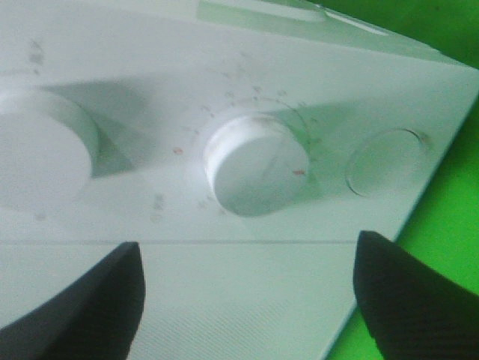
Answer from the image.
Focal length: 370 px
From the end effector fingertips to the round button located at (49, 136) it is 2.7 in.
